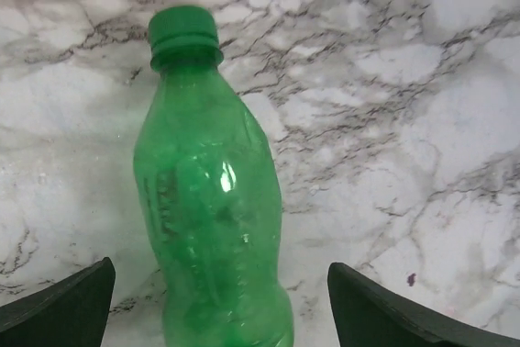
For the fingertips to be even with the dark green cap at [183, 35], the arm must advance 7cm.
Distance from the claw tips to the slim bottle at [211, 229] is estimated at 2cm.
